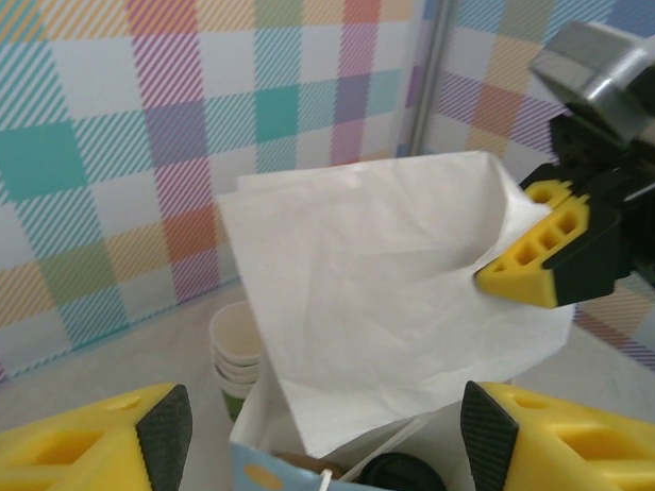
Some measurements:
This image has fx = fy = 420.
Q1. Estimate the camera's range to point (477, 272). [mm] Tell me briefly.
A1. The distance from the camera to point (477, 272) is 224 millimetres.

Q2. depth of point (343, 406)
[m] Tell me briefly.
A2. The estimated depth of point (343, 406) from the camera is 0.284 metres.

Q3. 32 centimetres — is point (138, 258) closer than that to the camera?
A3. No

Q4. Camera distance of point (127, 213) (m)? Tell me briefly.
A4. The distance between the lens and point (127, 213) is 0.603 metres.

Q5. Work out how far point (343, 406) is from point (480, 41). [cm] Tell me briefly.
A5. distance from point (343, 406) to point (480, 41) is roughly 78.4 centimetres

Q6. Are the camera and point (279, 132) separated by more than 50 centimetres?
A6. Yes

